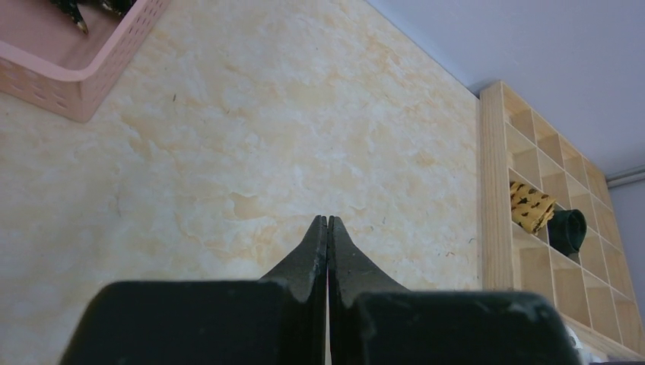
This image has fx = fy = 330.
Please determine whether the pink basket seen at (77,83) is closer to the camera than point (449,31). (Y/N)

Y

Compare the depth of point (452,61) and point (316,128). Which is farther?

point (452,61)

Compare point (100,18) with point (509,236): which one is closer to the camera?

point (100,18)

How far does point (296,41) lie from the point of view of this shot in m? A rough figure will do.

0.46 m

Is point (4,182) less than 0.1 m away from where the picture was taken? (Y/N)

N

